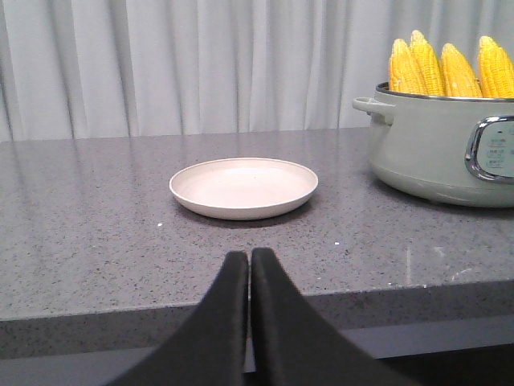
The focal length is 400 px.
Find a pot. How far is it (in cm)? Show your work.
Pixel: (443, 149)
Endpoints: (427, 198), (440, 97)
Apparent size = √((440 − 427)² + (198 − 97)²) = 102 px
Real size ≈ 12.1 cm
Depth = focal length × real size ÷ apparent size = 400 × 12.1 ÷ 102 = 47.5 cm
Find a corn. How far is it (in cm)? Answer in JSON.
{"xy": [461, 82], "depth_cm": 58.2}
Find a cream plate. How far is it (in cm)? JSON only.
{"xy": [230, 188], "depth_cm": 56.2}
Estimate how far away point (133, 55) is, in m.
0.86
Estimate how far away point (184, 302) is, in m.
0.33
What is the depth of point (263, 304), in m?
0.09
